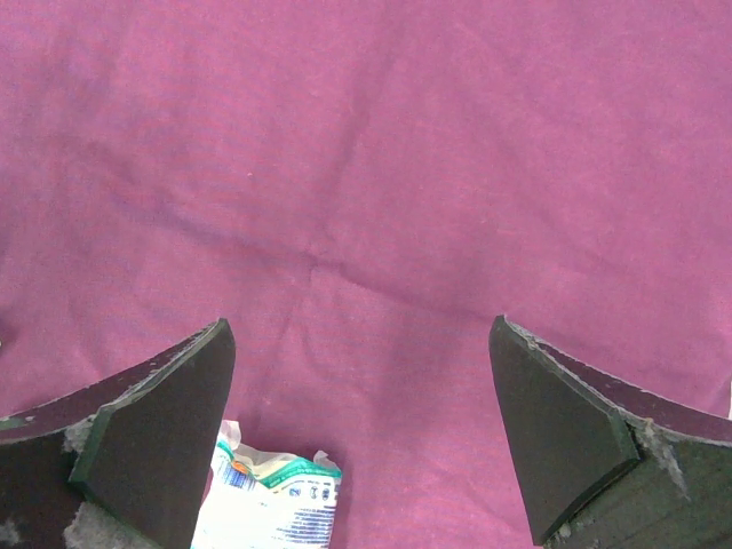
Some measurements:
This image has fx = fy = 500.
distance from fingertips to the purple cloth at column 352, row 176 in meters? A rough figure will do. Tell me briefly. Looks like 0.14 m.
